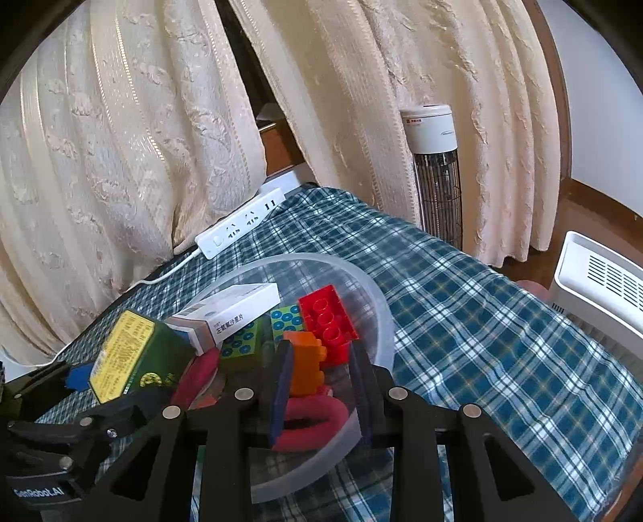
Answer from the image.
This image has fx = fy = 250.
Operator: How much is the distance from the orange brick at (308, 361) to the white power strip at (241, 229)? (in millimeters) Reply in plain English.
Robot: The estimated distance from the white power strip at (241, 229) to the orange brick at (308, 361) is 351 mm.
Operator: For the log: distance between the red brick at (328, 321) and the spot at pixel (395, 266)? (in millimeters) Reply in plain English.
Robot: The direct distance between the red brick at (328, 321) and the spot at pixel (395, 266) works out to 90 mm.
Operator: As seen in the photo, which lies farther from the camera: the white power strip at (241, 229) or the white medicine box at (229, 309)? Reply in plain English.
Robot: Seen from the camera, of the white power strip at (241, 229) and the white medicine box at (229, 309) the further one is the white power strip.
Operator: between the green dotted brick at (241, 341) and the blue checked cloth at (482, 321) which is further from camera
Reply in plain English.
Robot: In this photo, of the green dotted brick at (241, 341) and the blue checked cloth at (482, 321), the more distant one is the green dotted brick.
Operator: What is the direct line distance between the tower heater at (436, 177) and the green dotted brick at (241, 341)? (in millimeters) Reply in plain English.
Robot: The tower heater at (436, 177) and the green dotted brick at (241, 341) are 514 mm apart.
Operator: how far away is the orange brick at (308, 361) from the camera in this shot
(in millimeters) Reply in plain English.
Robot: The camera depth at the orange brick at (308, 361) is 138 mm.
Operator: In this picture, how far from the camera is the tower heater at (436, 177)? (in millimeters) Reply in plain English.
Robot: From the viewpoint of this photo, the tower heater at (436, 177) is 476 mm away.
